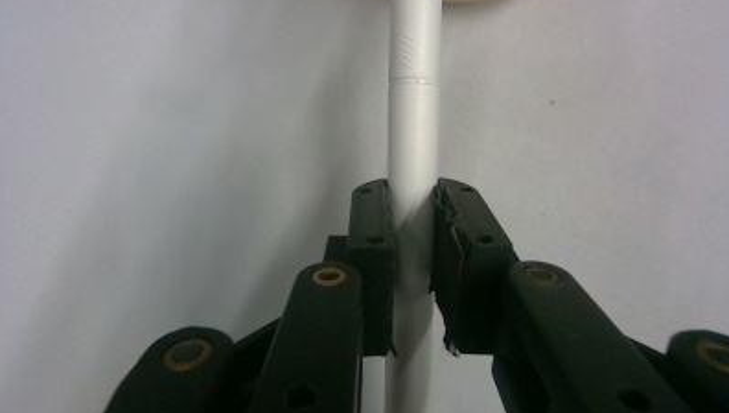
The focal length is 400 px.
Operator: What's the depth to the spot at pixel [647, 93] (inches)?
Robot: That's 6.1 in.
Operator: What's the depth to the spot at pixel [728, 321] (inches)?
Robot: That's 5.7 in.
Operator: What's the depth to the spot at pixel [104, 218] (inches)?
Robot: That's 5.8 in.
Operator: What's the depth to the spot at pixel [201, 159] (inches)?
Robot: That's 5.9 in.
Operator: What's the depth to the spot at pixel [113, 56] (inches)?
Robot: That's 6.1 in.
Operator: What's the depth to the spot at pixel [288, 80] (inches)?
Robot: That's 6.1 in.
